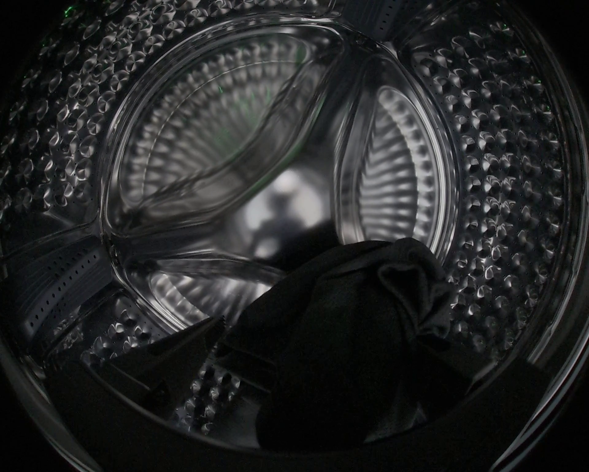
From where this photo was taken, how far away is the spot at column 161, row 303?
18.6 centimetres
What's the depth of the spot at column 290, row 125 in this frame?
12.2 centimetres
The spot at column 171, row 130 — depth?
13.5 centimetres
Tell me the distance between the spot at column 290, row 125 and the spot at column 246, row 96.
6.4 centimetres
